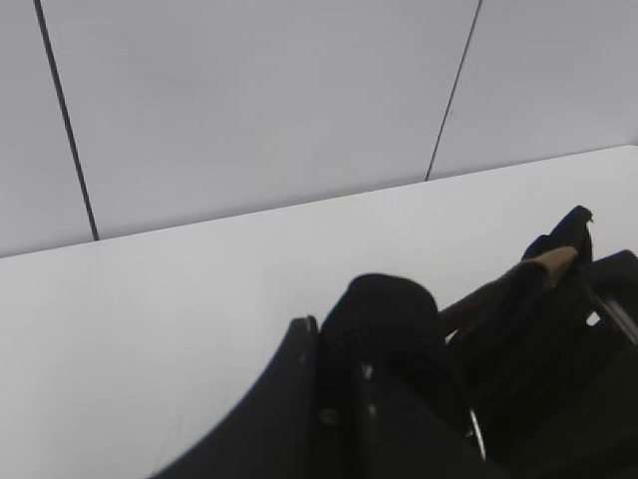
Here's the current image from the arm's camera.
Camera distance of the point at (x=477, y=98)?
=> 56.3 cm
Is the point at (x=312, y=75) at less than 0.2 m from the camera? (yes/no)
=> no
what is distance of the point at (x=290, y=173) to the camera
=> 54.0 cm
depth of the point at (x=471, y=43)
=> 51.1 cm
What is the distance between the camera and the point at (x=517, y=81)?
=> 56.8 cm
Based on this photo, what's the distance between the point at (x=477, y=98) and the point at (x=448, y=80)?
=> 5.3 cm
